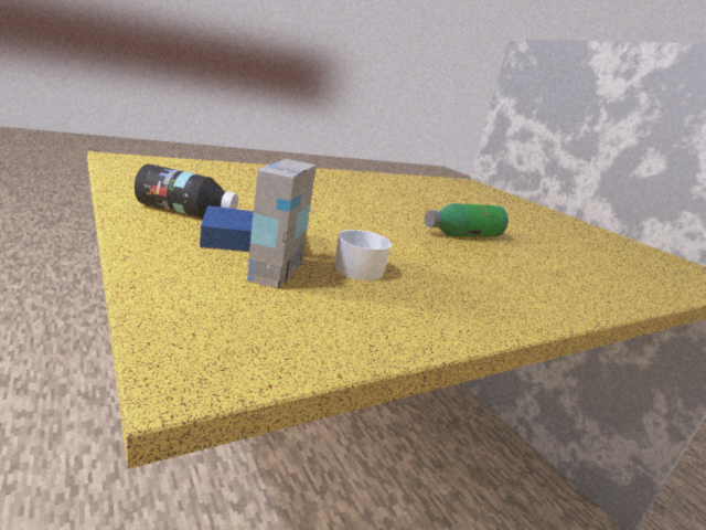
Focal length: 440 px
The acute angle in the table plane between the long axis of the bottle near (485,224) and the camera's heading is 60 deg.
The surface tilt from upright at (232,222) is 90 deg.
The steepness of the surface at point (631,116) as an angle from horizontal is 90 deg.
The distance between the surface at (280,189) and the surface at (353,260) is 5.4 in.
